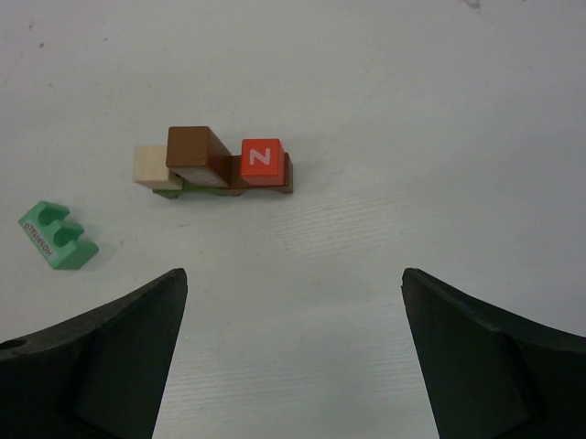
The actual length of the green block near (53, 235) is close to 64 millimeters.
For the green block near (53, 235) versus the brown block near (198, 155), closer to the camera is the brown block.
From the viewpoint of this photo, the tan block near (151, 174) is 275 millimeters away.
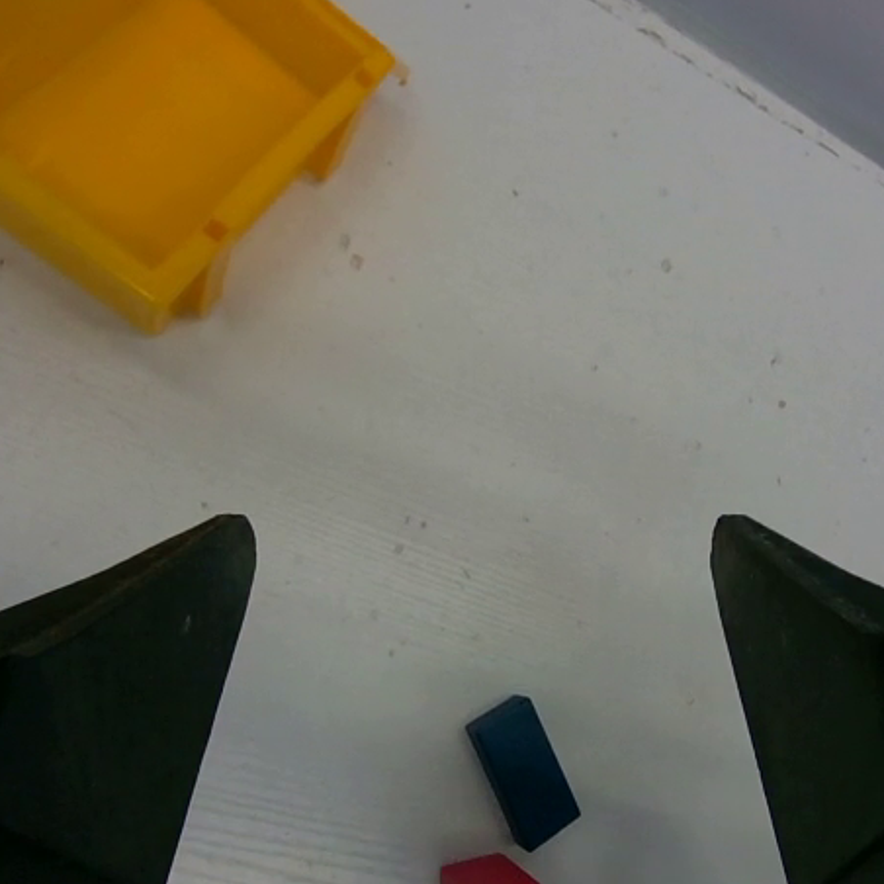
The actual length of the blue block is close to 61 millimeters.
From the viewpoint of this photo, the blue block is 340 millimeters away.
